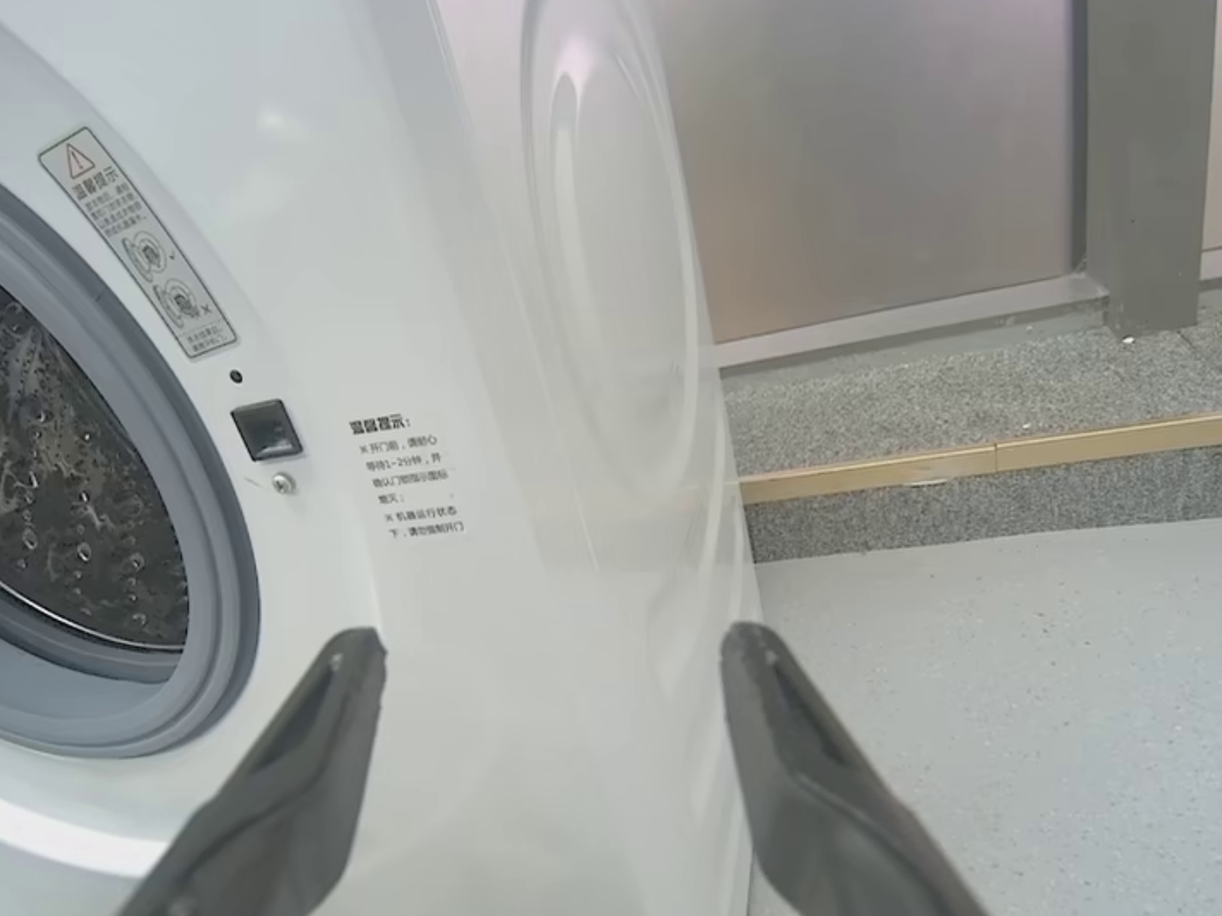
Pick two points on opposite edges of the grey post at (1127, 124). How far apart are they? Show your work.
Real size ≈ 14.2 cm
Opposite edges: (1078, 124), (1210, 124)
Size in pixels = 1210 − 1078 = 132 px
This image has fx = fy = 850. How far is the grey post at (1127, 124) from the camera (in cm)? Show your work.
Distance = focal length × real size ÷ size in pixels = 850 × 14.2 ÷ 132 = 91.4 cm
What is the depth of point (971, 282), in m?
1.138
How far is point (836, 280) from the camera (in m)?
1.177
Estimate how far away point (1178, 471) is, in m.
0.856
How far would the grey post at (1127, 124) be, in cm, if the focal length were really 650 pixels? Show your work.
Distance = focal length × real size ÷ size in pixels = 650 × 14.2 ÷ 132 = 69.9 cm
